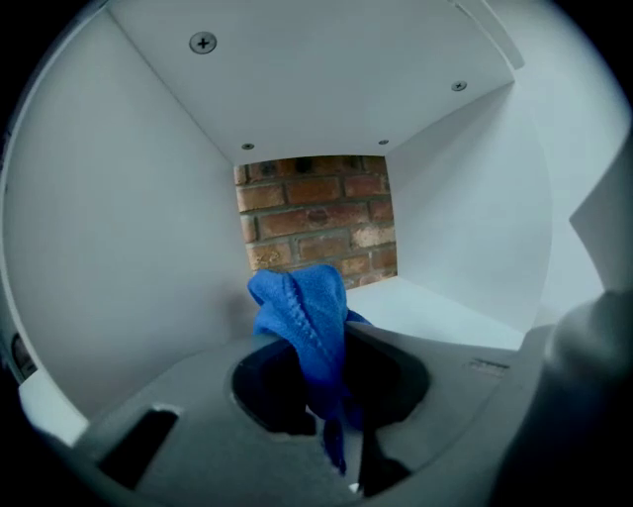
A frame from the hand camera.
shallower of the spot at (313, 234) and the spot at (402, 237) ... The spot at (402, 237)
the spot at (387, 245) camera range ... 35.6 centimetres
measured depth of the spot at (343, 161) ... 30.0 centimetres
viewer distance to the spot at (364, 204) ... 32.7 centimetres
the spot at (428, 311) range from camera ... 15.9 centimetres
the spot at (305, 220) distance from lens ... 30.5 centimetres
